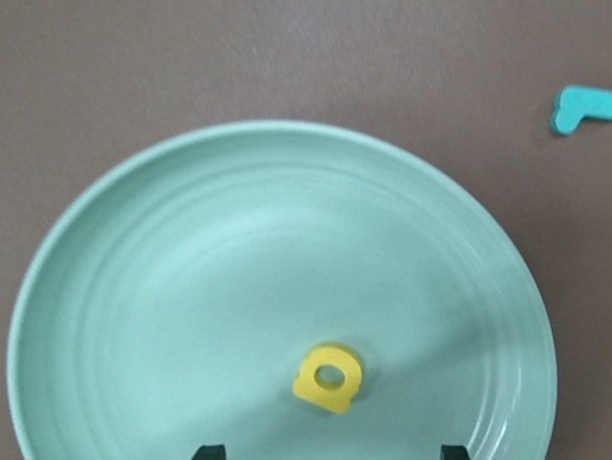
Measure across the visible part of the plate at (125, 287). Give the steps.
Actual size ≈ 19.5 cm
Edge pixels: (7, 357), (555, 357)
Apparent size = 555 − 7 = 548 px
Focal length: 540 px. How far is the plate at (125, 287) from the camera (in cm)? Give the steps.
Distance = focal length × actual size / apparent size = 540 × 19.5 / 548 = 19.2 cm
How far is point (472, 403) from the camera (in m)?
0.21
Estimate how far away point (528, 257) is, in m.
0.21
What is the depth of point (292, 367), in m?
0.22
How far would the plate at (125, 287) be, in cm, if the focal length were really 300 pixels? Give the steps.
Distance = focal length × actual size / apparent size = 300 × 19.5 / 548 = 10.7 cm
